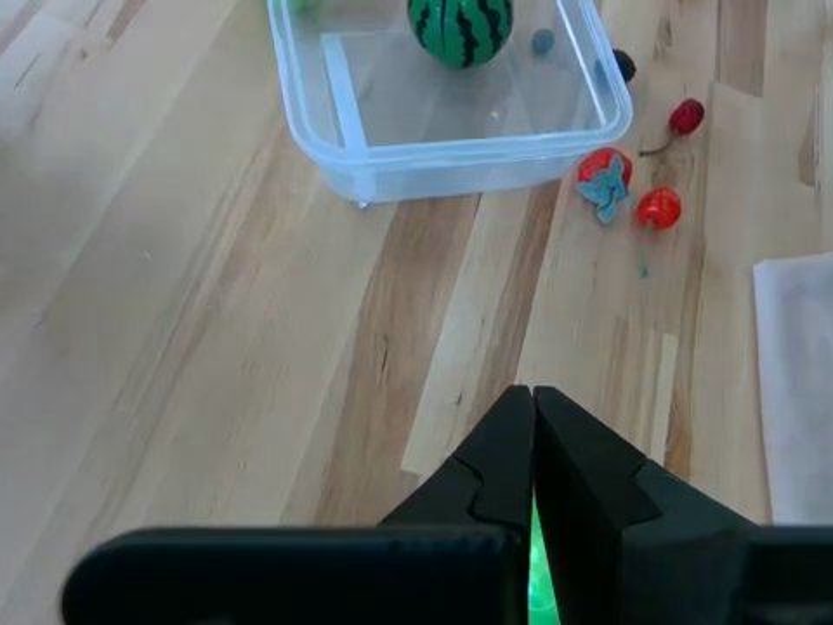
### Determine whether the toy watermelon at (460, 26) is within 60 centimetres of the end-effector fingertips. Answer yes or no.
yes

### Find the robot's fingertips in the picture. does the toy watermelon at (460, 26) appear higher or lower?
higher

